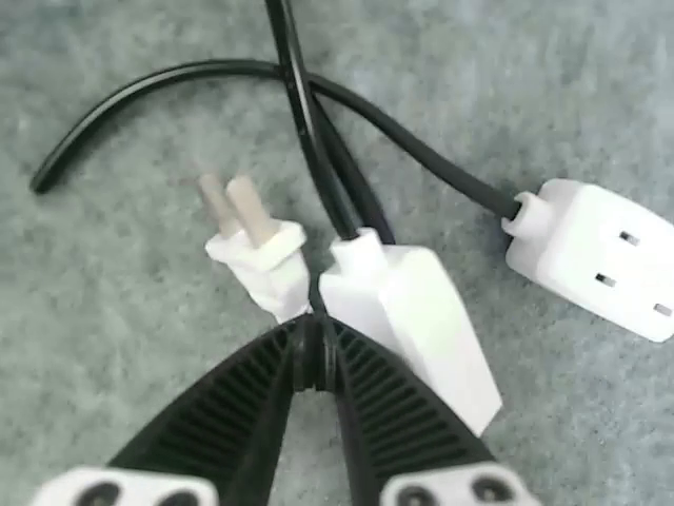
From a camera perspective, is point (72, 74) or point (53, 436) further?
point (53, 436)

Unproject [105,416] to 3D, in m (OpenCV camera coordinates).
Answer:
(-0.059, 0.040, 0.116)

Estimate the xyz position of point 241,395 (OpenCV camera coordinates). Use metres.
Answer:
(-0.021, 0.029, 0.096)

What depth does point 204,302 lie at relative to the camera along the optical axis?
0.113 metres

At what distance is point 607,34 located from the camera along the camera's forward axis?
0.376ft

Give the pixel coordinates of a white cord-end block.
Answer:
[413, 316]

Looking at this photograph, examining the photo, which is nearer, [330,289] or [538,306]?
[330,289]

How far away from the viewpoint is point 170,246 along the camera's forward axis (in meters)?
0.107

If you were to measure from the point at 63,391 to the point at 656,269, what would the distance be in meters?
0.142

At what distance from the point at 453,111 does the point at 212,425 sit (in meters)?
0.086

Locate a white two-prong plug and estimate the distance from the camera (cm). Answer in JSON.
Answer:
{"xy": [256, 251], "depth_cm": 9.9}

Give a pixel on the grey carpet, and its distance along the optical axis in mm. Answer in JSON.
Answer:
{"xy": [116, 316], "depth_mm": 109}

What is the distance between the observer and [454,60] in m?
0.108

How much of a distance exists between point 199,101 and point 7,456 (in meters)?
0.097

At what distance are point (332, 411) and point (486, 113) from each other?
0.086 m

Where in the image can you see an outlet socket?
[595,258]

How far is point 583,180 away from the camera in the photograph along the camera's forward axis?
0.124m

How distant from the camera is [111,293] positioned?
107 millimetres

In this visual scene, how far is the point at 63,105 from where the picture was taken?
0.095 m

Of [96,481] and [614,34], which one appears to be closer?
[96,481]

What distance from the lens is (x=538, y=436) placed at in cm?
14.7
